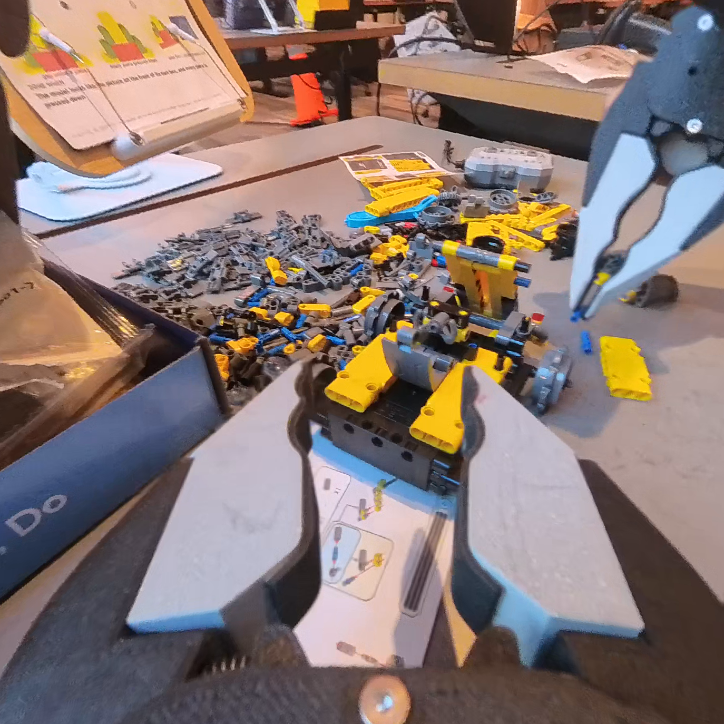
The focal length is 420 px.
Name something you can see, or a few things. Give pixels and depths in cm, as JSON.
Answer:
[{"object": "vehicle model", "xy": [408, 394], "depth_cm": 21.4}, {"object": "pin", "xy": [577, 313], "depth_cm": 28.6}, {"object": "wooden stand", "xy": [234, 67], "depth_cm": 61.1}, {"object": "blue cardboard box", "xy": [47, 492], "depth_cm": 17.3}, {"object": "instruction sheet", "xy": [364, 547], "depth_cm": 18.2}]

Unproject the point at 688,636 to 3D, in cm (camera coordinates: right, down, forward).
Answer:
(4.7, 3.9, 5.3)

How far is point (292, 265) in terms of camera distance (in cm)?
38.9

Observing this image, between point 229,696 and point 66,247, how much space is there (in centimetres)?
49.1

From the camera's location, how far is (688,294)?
34.7 centimetres

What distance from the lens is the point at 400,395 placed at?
0.214 m

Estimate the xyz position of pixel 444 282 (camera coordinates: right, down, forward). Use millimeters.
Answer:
(70, -61, 347)

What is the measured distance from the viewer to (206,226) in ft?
1.545

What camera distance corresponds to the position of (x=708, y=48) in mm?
215

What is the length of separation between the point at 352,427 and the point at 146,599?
14.2 cm

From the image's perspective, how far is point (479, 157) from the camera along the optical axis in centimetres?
53.9

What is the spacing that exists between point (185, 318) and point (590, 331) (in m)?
0.295

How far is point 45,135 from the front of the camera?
0.385m

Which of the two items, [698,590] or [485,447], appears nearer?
[698,590]

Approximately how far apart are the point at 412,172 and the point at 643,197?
0.291 m

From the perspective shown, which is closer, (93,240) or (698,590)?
(698,590)

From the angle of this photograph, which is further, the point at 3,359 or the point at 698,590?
the point at 3,359

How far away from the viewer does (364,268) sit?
37.8 cm
